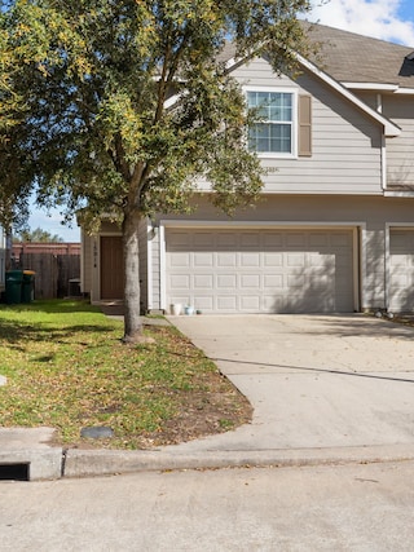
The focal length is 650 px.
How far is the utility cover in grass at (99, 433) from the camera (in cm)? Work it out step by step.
Edge pixels: (80, 432), (114, 432)
Actual span: about 32.6 cm
Span in the image = 114 - 80 = 34 px
Depth = focal length * actual span / span in the image = 650 * 32.6 / 34 = 623.2 cm
